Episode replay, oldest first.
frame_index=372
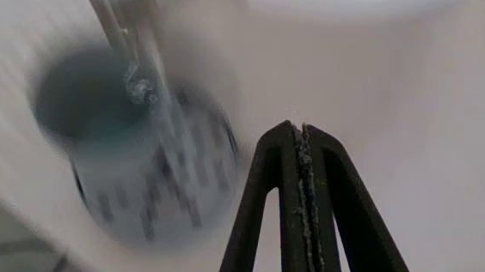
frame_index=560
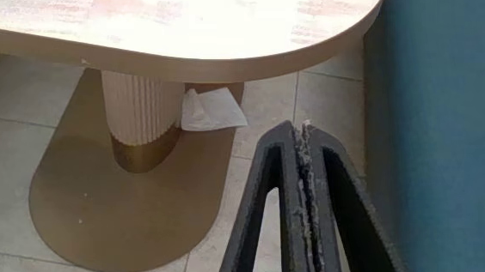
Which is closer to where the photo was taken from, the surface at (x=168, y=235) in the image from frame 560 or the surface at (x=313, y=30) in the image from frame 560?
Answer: surface at (x=313, y=30) in the image from frame 560
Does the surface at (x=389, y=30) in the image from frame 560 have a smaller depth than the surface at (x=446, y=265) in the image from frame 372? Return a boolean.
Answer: false
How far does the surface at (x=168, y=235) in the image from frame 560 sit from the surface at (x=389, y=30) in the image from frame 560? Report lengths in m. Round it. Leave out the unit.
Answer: 0.55
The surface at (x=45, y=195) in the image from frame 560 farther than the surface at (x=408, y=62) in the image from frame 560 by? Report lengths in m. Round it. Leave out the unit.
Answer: 0.25
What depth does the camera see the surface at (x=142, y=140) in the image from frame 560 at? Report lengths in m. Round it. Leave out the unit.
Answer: 1.10
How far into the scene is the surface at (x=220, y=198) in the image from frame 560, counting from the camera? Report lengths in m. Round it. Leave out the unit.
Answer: 1.12
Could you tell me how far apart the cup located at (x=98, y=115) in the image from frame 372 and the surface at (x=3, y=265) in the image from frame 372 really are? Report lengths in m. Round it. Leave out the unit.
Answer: 1.04
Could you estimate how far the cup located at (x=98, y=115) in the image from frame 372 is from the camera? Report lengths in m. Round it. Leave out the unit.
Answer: 0.34
